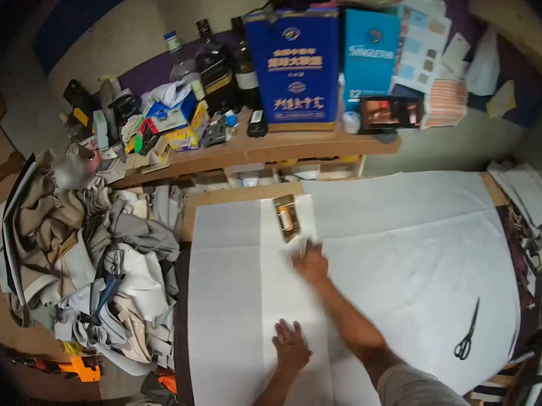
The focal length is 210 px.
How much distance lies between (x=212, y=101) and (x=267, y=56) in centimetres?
31.8

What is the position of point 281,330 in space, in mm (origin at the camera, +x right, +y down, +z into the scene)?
(26, 378, 536)

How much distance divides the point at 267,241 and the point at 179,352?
54.1 cm

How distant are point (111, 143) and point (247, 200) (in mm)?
546

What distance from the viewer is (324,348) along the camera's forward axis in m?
0.496

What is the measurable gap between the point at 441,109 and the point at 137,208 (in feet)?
3.713

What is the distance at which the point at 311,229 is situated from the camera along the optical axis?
27.67 inches

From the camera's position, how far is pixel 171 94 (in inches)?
15.12

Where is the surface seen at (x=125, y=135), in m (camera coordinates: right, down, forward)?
(-0.400, -0.186, 0.445)

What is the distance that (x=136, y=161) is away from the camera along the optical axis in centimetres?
44.3

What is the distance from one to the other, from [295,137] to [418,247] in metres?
0.570

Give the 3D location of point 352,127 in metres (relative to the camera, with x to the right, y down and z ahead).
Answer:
(0.192, -0.184, 0.451)

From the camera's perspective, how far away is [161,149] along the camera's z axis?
1.540 feet

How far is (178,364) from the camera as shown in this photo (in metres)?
0.533

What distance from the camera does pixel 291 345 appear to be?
18.96 inches

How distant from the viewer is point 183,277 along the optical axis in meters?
0.698

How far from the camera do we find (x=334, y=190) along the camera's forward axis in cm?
75.3
